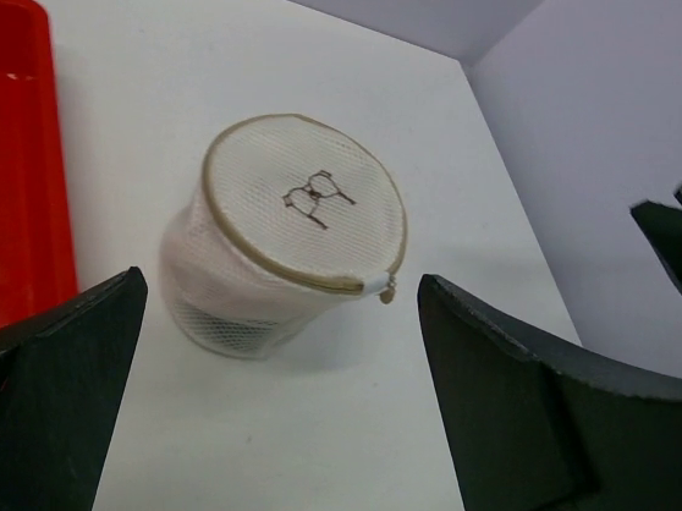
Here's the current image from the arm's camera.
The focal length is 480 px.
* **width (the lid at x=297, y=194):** 0.160 meters
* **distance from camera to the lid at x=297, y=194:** 0.343 meters
